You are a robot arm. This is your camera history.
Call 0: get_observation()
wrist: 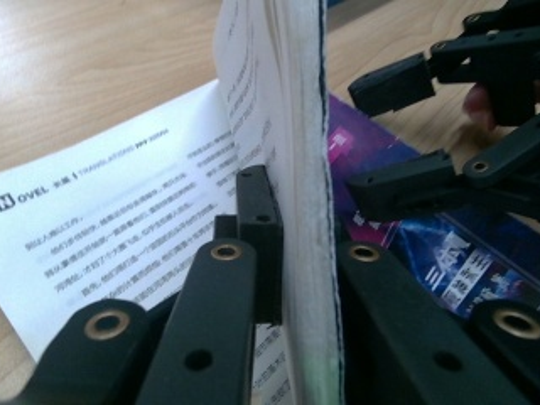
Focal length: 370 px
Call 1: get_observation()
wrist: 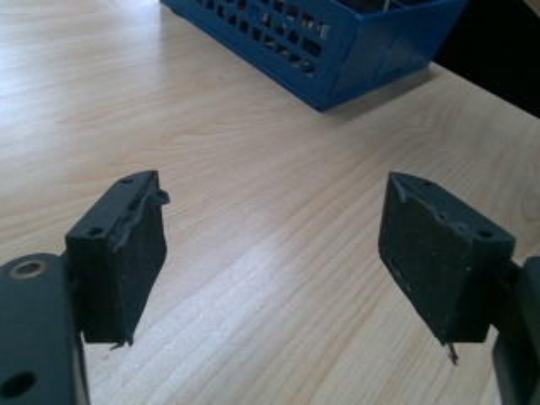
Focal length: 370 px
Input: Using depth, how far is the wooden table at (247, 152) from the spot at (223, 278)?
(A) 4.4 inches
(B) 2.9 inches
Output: A
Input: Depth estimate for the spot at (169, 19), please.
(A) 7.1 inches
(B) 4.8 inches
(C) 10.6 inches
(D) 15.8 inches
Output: D
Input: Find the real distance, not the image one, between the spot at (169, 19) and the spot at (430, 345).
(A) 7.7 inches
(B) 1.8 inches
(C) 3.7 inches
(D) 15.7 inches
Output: D
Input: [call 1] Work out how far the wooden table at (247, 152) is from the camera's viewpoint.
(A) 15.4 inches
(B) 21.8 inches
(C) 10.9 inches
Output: C
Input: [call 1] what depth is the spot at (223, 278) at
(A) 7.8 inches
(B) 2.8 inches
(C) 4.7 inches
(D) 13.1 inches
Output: A
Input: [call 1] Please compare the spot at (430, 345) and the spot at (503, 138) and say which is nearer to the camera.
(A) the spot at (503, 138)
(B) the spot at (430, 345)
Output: B
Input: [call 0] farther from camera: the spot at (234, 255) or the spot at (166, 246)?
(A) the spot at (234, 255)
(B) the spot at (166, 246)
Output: B
